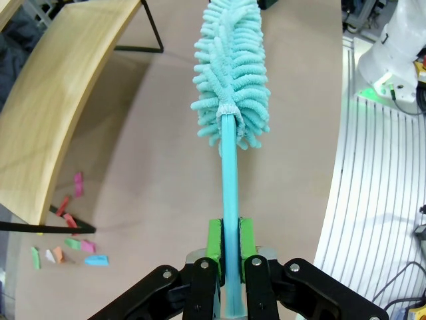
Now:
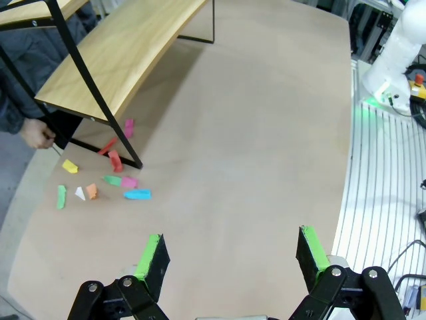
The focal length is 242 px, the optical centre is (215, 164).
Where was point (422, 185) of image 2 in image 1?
[421, 209]
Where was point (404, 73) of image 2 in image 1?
[410, 62]
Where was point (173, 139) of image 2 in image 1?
[122, 195]
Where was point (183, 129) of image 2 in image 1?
[131, 182]
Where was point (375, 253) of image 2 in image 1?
[360, 282]
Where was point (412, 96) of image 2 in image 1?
[419, 82]
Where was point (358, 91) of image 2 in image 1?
[353, 81]
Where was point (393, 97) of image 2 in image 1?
[397, 87]
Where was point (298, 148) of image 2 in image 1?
[265, 196]
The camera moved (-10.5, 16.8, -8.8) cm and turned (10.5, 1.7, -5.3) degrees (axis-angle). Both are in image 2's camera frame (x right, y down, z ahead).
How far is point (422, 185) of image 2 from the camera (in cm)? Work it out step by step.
In image 1: (421, 209)
Lens distortion: too large to triangulate
Estimated depth ≈ 48.0 cm
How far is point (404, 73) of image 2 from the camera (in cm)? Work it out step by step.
In image 1: (410, 62)
Lens distortion: too large to triangulate
Estimated depth ≈ 59.3 cm
